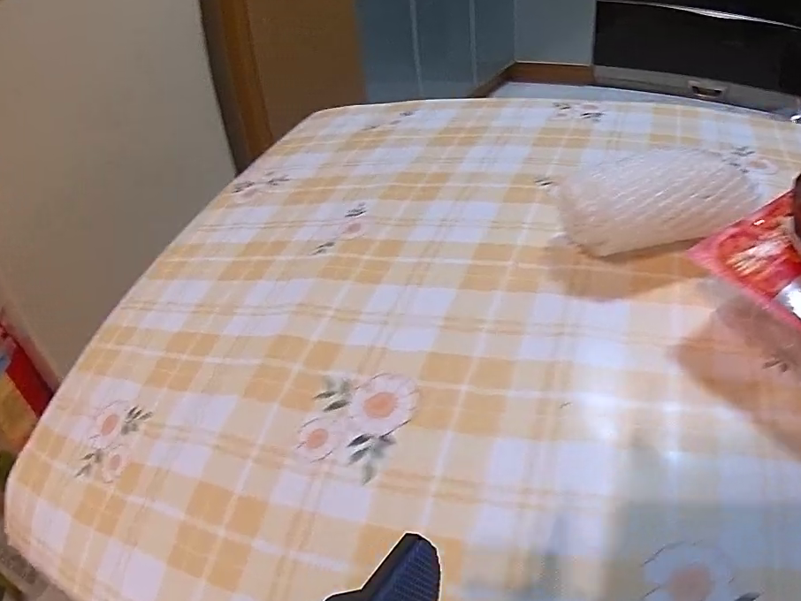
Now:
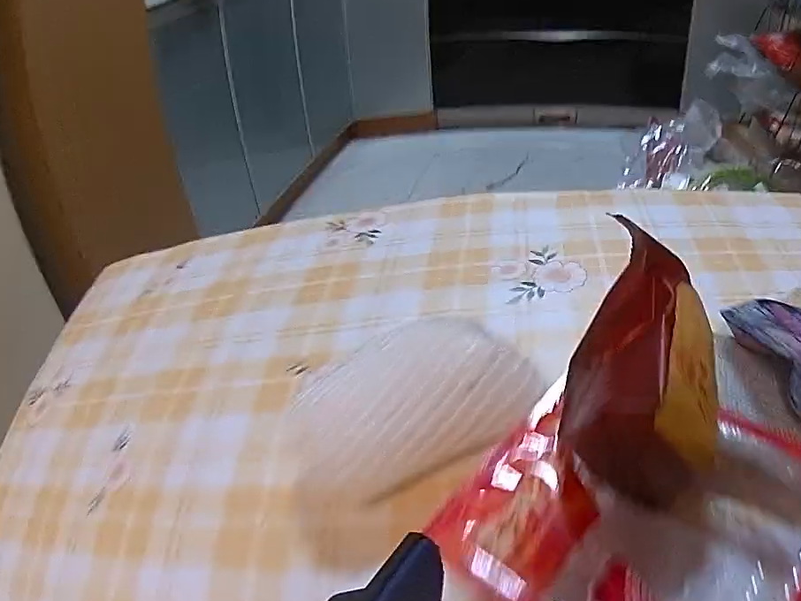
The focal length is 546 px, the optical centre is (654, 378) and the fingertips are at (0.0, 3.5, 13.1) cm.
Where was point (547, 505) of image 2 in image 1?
[776, 255]
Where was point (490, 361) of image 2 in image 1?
[729, 179]
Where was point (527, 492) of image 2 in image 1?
[762, 246]
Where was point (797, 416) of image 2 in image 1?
out of view
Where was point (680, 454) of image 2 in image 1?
out of view
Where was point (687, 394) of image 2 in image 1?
out of view
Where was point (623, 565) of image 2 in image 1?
out of view
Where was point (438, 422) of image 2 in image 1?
[683, 210]
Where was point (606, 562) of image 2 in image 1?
out of view
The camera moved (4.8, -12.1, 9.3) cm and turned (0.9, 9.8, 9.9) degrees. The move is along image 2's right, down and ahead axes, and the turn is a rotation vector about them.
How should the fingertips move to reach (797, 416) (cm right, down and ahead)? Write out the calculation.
In image 1: out of view, so can't triangulate
Depth by eye ~ 28.1 cm
Right of the camera = (x - centre x) * depth / focal length = (797 - 654) * 28.1 / 546 = 7.4 cm
Down from the camera = (y - centre y) * depth / focal length = (416 - 378) * 28.1 / 546 = 2.0 cm
From the fingertips = (right, down, depth) - fingertips = (7.4, 2.0, 28.1) - (0.0, 3.5, 13.1) = (7.4, -1.5, 15.0) cm
Between the fingers? no
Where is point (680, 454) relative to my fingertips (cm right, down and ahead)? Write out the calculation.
In image 1: out of view, so can't triangulate
Depth by eye ~ 20.6 cm
Right of the camera = (x - centre x) * depth / focal length = (680 - 654) * 20.6 / 546 = 1.0 cm
Down from the camera = (y - centre y) * depth / focal length = (454 - 378) * 20.6 / 546 = 2.9 cm
From the fingertips = (right, down, depth) - fingertips = (1.0, 2.9, 20.6) - (0.0, 3.5, 13.1) = (1.0, -0.6, 7.5) cm
Between the fingers? no
